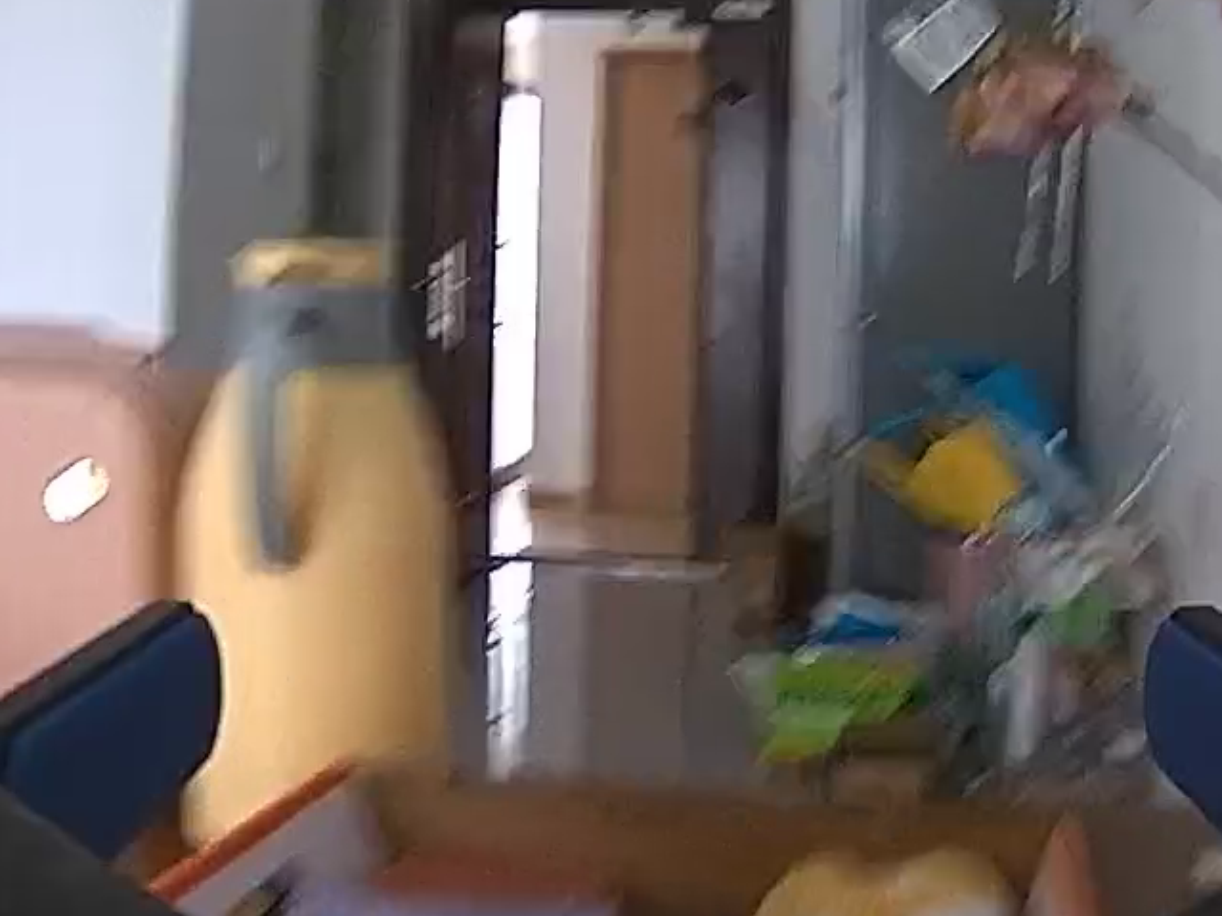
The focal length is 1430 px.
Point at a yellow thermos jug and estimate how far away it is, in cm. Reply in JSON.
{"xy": [318, 492], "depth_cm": 65.5}
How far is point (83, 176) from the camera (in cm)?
293.9
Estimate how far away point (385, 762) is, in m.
0.639
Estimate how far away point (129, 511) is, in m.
0.707
